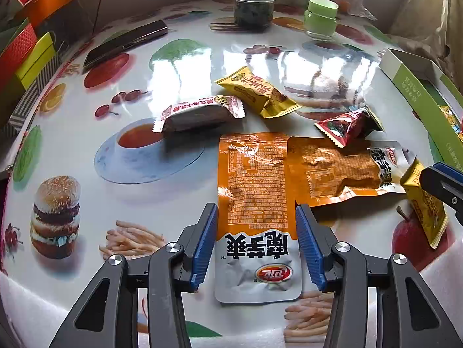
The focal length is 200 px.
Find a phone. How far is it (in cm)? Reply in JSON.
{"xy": [126, 43], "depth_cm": 24.1}
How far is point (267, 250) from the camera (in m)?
0.11
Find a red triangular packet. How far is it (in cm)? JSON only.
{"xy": [348, 126], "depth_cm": 14.8}
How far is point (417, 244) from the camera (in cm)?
11.6
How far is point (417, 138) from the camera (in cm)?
17.6
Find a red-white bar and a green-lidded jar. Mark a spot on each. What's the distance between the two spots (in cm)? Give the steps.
Red-white bar: at (198, 107), depth ~ 15.0 cm
Green-lidded jar: at (320, 18), depth ~ 24.6 cm
Difference in the image plane ~ 23.0 cm
Depth difference = 24.6 - 15.0 = 9.6 cm
Total distance = sqrt(difference in the image plane**2 + depth difference**2) = sqrt(23.0**2 + 9.6**2) = 24.9 cm
